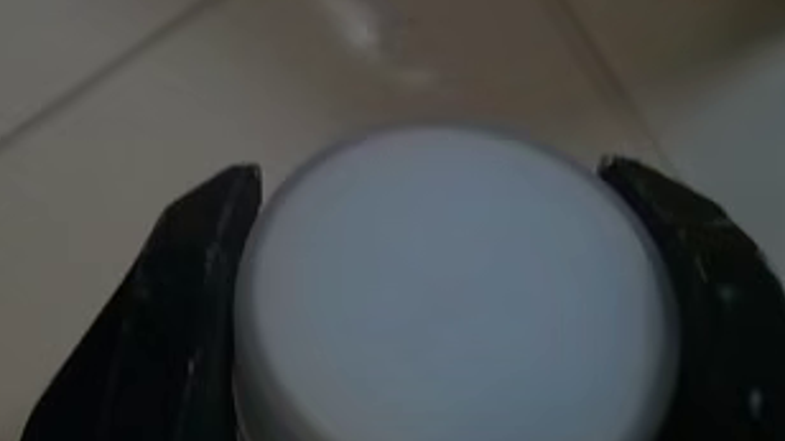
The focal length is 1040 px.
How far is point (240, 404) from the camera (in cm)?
7.9
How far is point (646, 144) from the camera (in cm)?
77.1
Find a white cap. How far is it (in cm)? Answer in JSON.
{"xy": [447, 302], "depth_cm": 7.9}
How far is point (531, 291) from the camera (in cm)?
8.0
